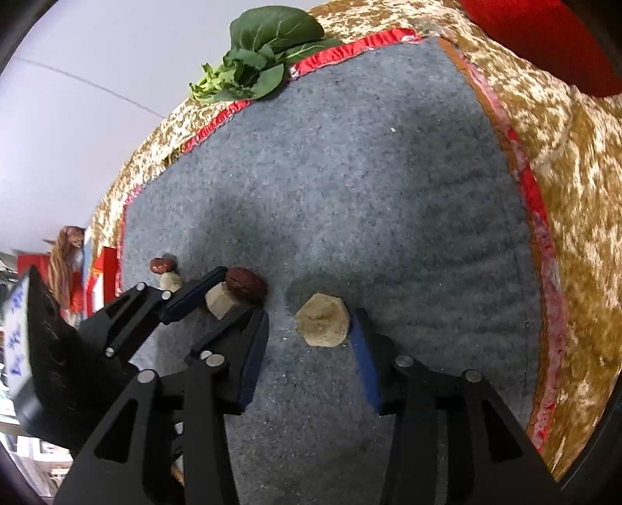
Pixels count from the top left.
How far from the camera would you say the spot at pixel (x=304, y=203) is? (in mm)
about 129 mm

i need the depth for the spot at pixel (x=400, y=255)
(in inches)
about 4.0 in

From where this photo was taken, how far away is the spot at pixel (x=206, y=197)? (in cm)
about 17.7 cm

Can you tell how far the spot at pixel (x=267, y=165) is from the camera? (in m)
about 0.144 m

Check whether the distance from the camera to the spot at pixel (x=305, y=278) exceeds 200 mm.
no

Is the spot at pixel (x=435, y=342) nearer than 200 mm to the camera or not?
yes

